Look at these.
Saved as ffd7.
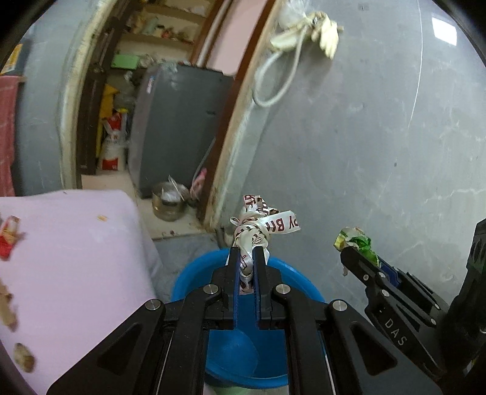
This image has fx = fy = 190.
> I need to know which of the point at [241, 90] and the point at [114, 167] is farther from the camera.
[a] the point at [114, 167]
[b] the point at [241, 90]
[a] the point at [114, 167]
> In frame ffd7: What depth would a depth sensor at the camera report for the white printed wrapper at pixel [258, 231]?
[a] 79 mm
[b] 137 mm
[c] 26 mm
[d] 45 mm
[b] 137 mm
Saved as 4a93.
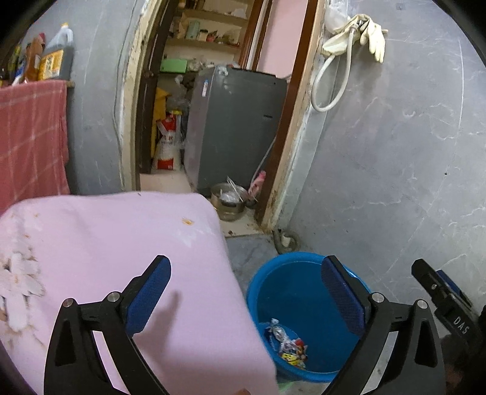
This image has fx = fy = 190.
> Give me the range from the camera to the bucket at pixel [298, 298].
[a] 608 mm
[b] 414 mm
[b] 414 mm
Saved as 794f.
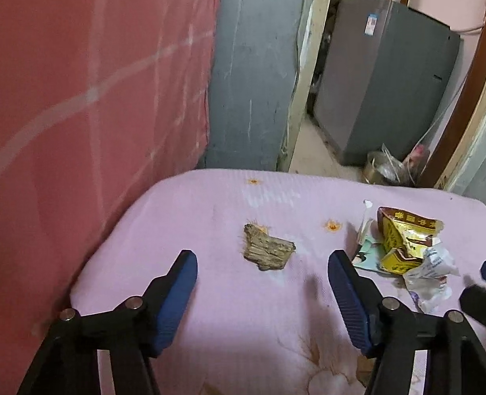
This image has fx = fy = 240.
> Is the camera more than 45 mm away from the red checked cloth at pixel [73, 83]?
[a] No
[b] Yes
[b] Yes
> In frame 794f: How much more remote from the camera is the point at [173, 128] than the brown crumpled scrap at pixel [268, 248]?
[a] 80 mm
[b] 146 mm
[b] 146 mm
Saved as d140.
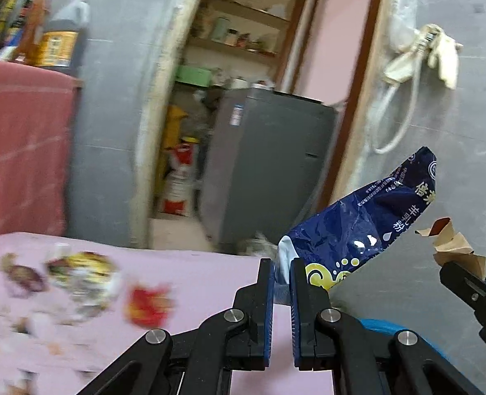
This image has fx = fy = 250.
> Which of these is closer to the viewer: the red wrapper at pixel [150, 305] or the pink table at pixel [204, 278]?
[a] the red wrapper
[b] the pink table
[a] the red wrapper
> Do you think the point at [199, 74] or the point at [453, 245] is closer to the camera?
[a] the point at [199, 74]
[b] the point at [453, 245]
[b] the point at [453, 245]
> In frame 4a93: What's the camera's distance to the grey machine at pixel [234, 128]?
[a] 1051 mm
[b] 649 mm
[a] 1051 mm
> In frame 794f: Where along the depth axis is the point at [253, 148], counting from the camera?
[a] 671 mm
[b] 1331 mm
[a] 671 mm
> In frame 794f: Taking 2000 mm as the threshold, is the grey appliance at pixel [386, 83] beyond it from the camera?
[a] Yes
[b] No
[b] No
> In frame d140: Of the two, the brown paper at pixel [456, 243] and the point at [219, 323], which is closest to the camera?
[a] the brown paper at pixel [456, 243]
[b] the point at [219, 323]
[b] the point at [219, 323]
